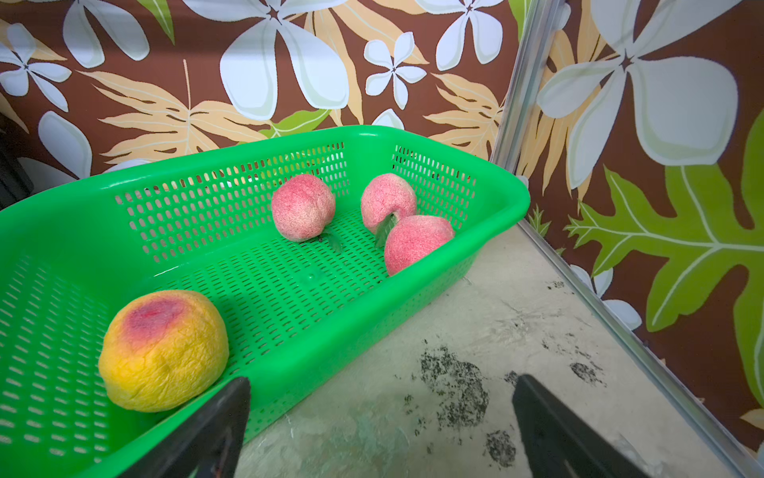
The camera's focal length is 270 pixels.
In a horizontally flipped, selfie-style version of this photo, is the basket @ (123, 234) on the left or right?
right

Suppose a robot drags the basket @ (123, 234) a little to the left. Relative to the image, is that away from the centre or toward the centre?
away from the centre

